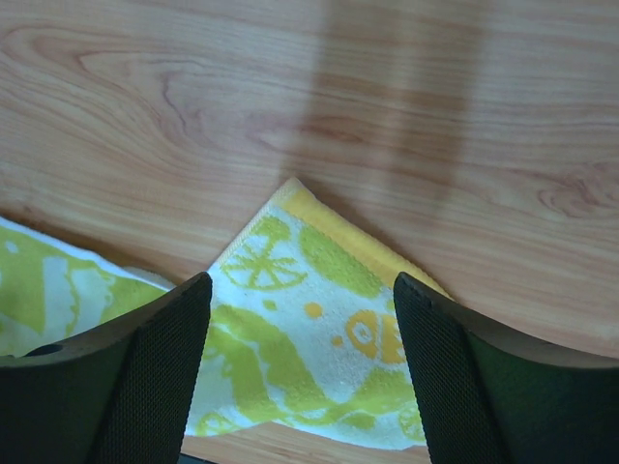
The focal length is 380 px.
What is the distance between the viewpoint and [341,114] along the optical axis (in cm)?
15.4

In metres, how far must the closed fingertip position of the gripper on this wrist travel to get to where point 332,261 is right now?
0.05

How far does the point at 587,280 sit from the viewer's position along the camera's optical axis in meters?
0.18

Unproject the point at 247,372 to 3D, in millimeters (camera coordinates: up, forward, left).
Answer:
(-88, 230, 36)

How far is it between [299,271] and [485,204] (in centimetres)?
9.7

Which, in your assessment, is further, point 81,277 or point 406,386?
point 81,277

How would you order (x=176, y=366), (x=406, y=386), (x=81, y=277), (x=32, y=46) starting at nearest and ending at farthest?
(x=176, y=366) < (x=32, y=46) < (x=406, y=386) < (x=81, y=277)

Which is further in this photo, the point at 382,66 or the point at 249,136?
the point at 249,136

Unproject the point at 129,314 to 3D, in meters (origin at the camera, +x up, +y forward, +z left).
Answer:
(-0.023, 0.100, 0.047)

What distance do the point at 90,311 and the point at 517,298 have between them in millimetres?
275

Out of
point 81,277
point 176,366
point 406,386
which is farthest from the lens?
point 81,277

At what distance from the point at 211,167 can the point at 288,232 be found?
49 mm

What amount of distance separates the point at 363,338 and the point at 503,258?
0.280 ft

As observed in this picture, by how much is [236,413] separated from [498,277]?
6.31 inches

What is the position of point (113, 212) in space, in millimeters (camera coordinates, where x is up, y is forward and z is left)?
(10, 209, 107)

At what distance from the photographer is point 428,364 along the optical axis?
0.352ft

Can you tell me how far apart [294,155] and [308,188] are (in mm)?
18

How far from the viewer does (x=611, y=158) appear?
14.4 centimetres

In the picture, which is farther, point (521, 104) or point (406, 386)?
point (406, 386)

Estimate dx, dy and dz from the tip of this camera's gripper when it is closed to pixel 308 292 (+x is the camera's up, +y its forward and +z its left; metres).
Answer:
(-0.015, 0.063, -0.003)

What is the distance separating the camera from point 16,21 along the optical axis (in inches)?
6.21

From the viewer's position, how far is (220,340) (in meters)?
0.25

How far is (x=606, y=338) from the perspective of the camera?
7.62 inches

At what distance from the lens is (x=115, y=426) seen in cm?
7.3

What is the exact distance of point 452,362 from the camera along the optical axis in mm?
90

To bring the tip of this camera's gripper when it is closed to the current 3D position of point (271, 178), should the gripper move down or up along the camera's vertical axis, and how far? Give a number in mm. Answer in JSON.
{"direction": "up", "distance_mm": 45}

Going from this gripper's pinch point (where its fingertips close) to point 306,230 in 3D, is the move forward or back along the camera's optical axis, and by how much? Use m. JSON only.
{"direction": "forward", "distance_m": 0.039}
